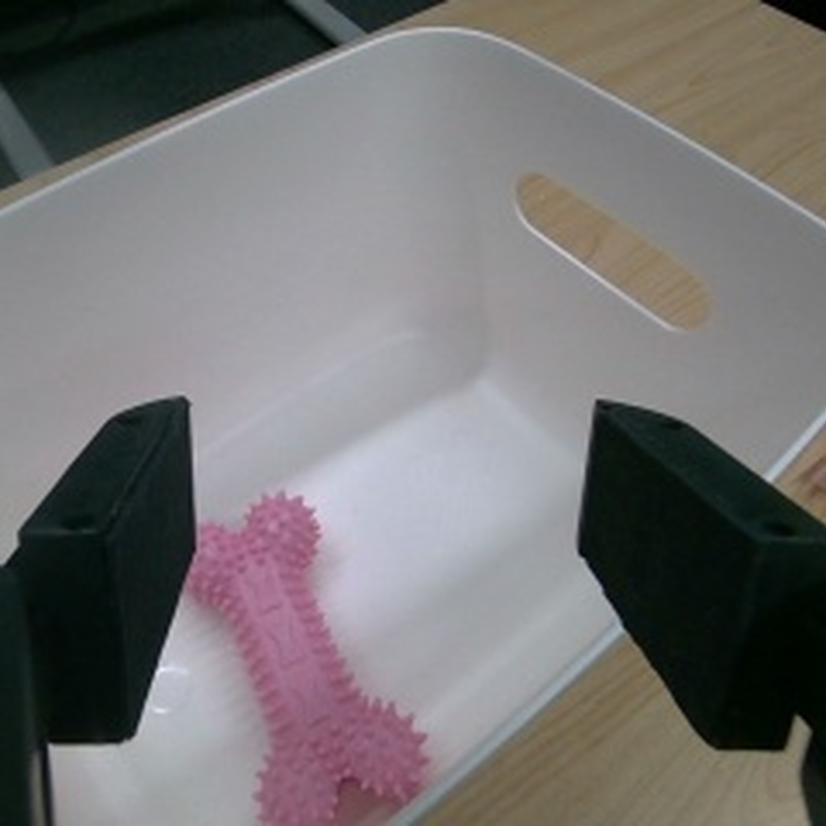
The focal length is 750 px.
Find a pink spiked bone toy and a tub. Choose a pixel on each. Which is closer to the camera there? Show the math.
Pink spiked bone toy: at (304, 672), depth ≈ 25.0 cm
Tub: at (311, 259), depth ≈ 30.4 cm
Comparison: 25.0 < 30.4
Closer to the camera: pink spiked bone toy
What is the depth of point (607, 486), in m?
0.10
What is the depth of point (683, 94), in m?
0.48
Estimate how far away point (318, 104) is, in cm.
25.3
